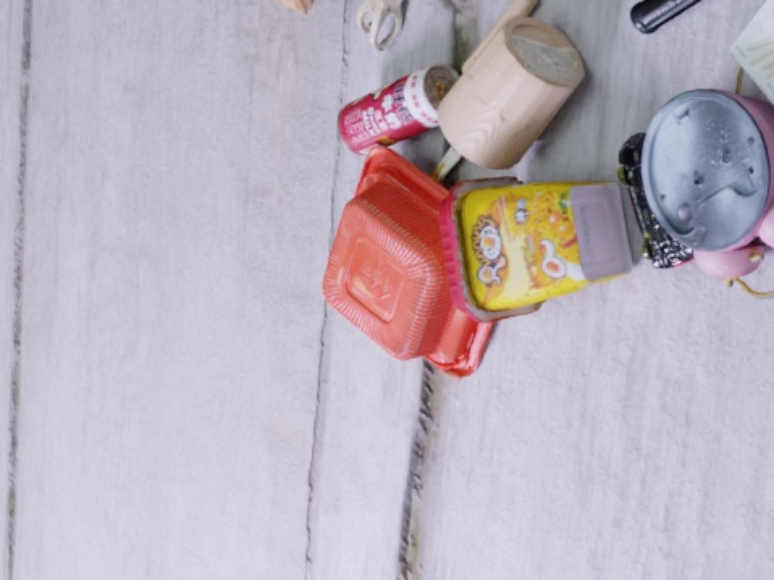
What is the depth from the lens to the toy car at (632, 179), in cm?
113.9
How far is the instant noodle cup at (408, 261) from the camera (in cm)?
132.3
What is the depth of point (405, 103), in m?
1.324
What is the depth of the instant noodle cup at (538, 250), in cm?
119.1
